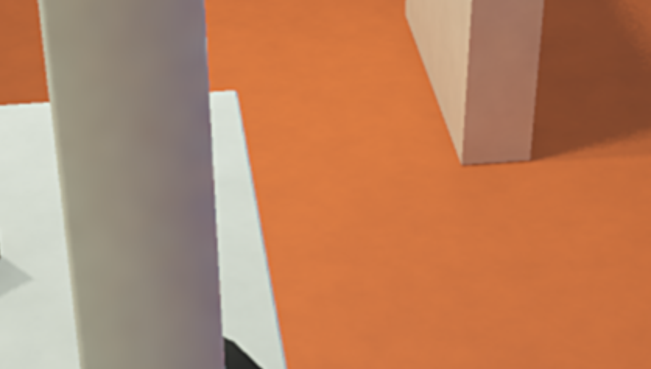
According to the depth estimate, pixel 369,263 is 2617 mm from the camera.
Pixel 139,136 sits 732 mm from the camera.
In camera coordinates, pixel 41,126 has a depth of 1377 mm.
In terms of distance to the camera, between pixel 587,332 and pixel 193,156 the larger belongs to pixel 587,332.
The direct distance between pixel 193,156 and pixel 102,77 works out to 61 mm.
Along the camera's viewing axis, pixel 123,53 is 710 mm out.
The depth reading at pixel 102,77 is 716 mm.
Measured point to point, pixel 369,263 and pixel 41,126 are 1285 mm apart.
